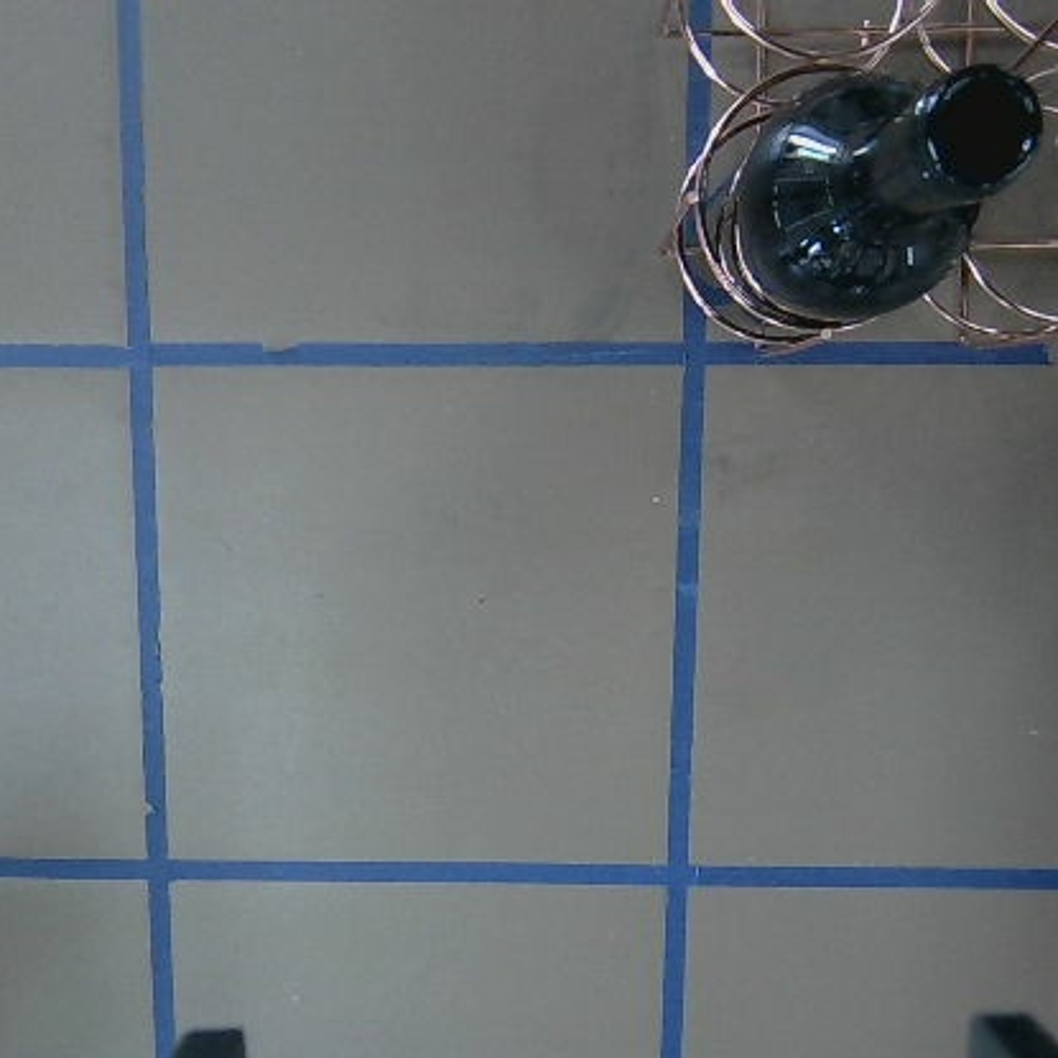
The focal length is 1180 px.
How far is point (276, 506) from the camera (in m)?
0.53
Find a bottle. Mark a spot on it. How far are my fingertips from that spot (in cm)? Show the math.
Where the fingertips would meet: at (602, 1047), depth: about 16.0 cm
Bottle: at (860, 184), depth: about 31.4 cm
Forward = object depth - fingertip depth = 31.4 - 16.0 = 15.4 cm
Right of the fingertips: about 7.9 cm
Down from the fingertips: about -17.2 cm
Total distance = sqrt(forward^2 + right^2 + down^2) = sqrt(15.4^2 + 7.9^2 + (-17.2)^2) = 24.4 cm
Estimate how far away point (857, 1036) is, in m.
0.56
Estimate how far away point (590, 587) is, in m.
0.53
